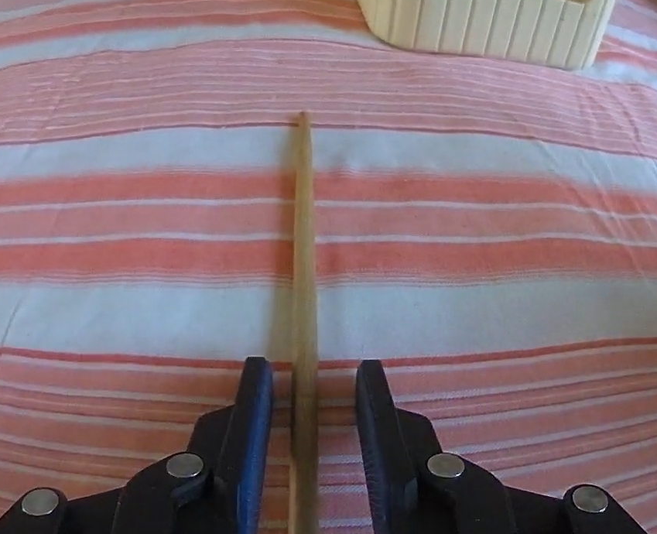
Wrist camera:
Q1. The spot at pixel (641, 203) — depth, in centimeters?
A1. About 18.6 cm.

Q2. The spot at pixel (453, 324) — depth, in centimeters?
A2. About 14.1 cm.

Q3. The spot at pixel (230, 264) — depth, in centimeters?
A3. About 14.8 cm.

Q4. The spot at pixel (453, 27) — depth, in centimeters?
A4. About 23.8 cm.

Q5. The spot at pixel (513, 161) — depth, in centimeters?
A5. About 19.3 cm.

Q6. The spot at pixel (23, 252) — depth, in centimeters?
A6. About 14.3 cm.

